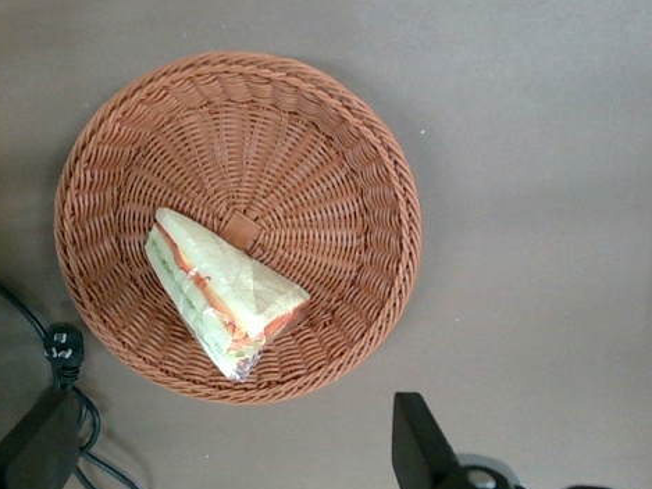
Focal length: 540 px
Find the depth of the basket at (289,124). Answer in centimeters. Looking through the camera, the basket at (289,124) is about 44.1 centimetres away.
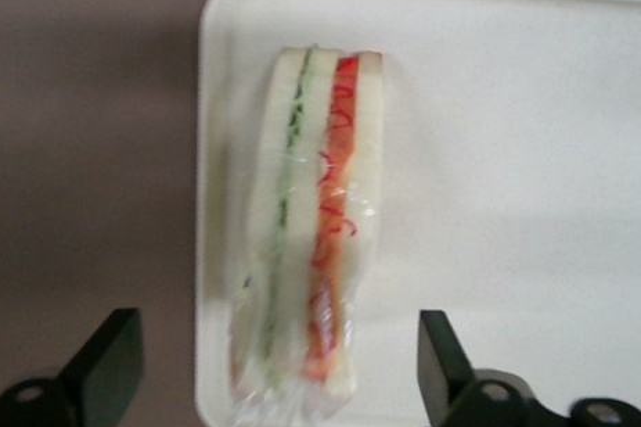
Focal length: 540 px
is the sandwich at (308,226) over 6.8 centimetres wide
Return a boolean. False
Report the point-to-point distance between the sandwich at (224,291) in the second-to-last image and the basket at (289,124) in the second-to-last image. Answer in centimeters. The distance of the sandwich at (224,291) in the second-to-last image from the basket at (289,124) in the second-to-last image is about 14.7 centimetres.
